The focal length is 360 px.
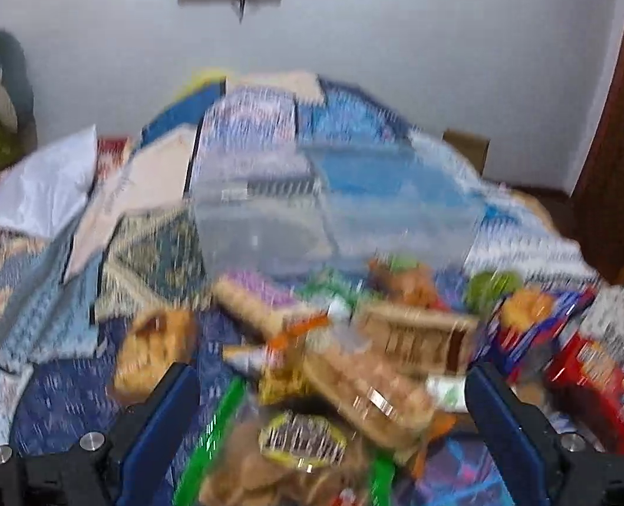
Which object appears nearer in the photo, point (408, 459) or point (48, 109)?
point (408, 459)

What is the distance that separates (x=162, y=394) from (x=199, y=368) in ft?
0.515

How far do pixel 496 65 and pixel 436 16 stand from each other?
1.326ft

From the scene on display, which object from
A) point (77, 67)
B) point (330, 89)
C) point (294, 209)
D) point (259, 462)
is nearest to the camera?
point (259, 462)

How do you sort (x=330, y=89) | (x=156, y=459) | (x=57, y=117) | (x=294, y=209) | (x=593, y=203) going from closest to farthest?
(x=156, y=459)
(x=294, y=209)
(x=330, y=89)
(x=57, y=117)
(x=593, y=203)

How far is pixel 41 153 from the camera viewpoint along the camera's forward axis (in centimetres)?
77.9

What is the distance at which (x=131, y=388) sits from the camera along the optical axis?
0.632 feet

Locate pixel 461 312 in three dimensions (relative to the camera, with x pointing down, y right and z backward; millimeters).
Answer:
(51, 129, -293)

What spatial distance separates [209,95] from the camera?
2.218 feet

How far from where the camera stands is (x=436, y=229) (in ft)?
1.012

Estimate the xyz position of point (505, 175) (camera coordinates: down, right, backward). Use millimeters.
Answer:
(-463, 1118, -1859)

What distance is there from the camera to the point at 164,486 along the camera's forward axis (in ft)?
0.530

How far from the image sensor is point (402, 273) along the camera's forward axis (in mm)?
280

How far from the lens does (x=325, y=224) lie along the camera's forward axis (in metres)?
0.291

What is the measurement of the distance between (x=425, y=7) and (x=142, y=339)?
1.633m

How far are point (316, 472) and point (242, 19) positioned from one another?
1.520m

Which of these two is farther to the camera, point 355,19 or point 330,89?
point 355,19

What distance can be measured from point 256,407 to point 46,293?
0.321m

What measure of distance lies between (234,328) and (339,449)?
14.2 centimetres

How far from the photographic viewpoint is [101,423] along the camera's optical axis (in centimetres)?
19.9

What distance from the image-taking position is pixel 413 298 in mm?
265

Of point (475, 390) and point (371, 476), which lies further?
point (371, 476)

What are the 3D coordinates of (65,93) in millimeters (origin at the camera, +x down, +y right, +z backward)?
(-718, -1104, -1221)
